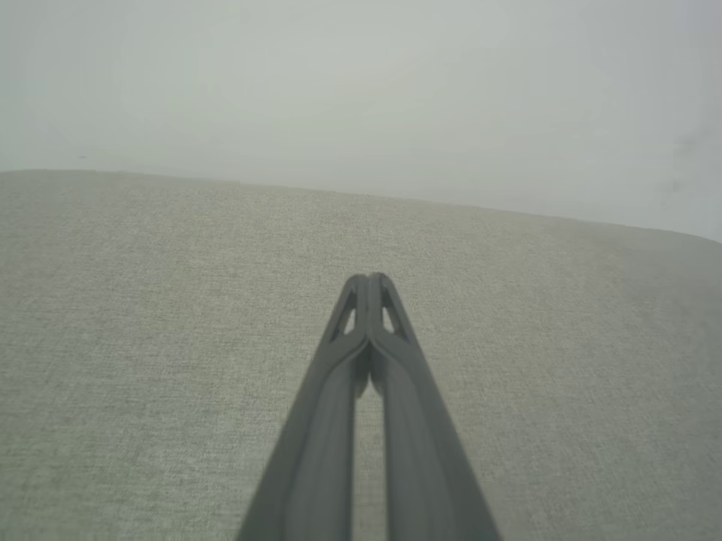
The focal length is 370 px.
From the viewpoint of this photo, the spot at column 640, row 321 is 30.6 cm away.
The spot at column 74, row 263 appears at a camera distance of 27.9 cm.
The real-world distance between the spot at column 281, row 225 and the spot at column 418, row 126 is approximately 36.8 cm.
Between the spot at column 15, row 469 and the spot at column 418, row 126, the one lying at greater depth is the spot at column 418, row 126.
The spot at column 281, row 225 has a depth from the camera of 36.1 cm.
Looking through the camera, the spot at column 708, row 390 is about 25.2 cm away.
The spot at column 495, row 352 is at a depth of 25.5 cm.
